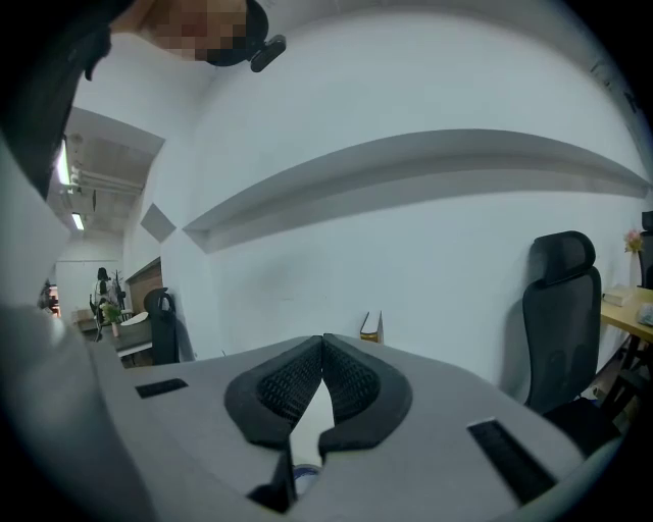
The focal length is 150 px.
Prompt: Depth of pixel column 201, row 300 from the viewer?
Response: 29.1 inches

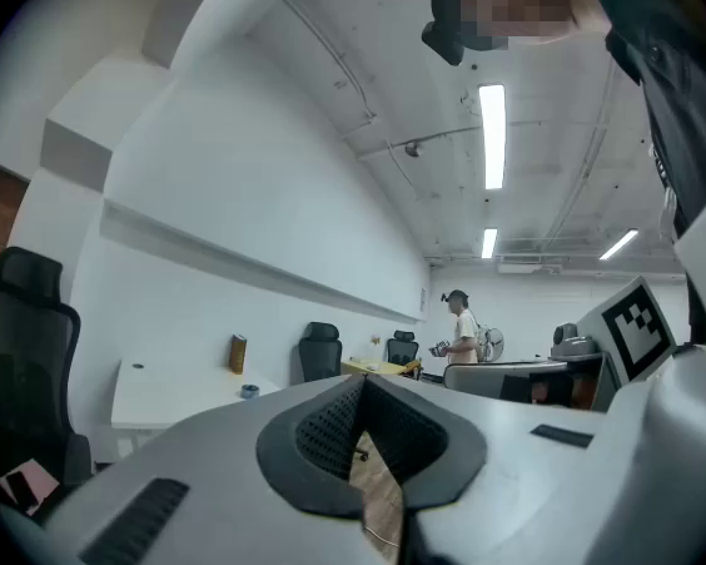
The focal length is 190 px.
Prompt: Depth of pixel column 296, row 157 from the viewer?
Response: 51.8 inches

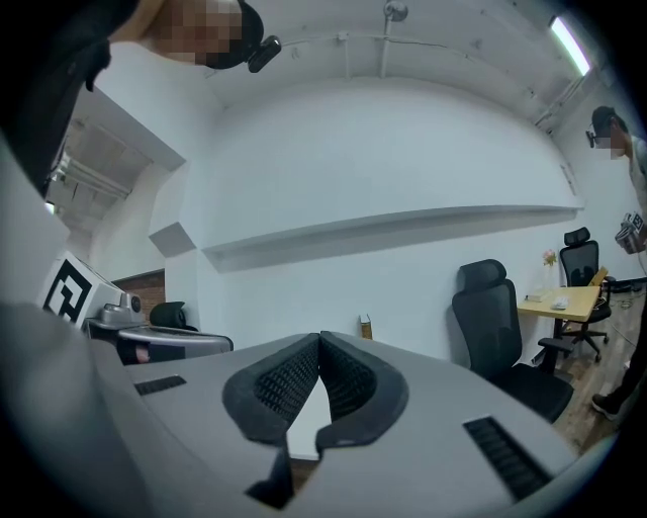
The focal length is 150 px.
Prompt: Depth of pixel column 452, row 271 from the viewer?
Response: 30.5 inches

